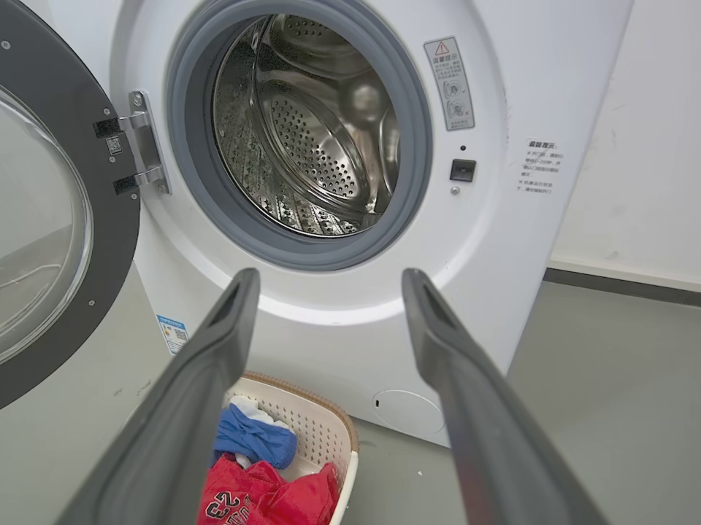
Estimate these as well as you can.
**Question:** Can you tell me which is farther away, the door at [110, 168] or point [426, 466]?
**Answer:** point [426, 466]

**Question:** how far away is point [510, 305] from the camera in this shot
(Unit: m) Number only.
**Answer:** 0.416

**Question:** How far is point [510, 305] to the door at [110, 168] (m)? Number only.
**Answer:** 0.508

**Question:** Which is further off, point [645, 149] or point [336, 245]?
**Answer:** point [645, 149]

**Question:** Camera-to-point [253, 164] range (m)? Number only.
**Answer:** 0.749

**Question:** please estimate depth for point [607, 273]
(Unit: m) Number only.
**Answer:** 0.947

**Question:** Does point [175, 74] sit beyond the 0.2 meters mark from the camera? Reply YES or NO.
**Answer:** YES

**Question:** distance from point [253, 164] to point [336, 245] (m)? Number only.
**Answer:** 0.370

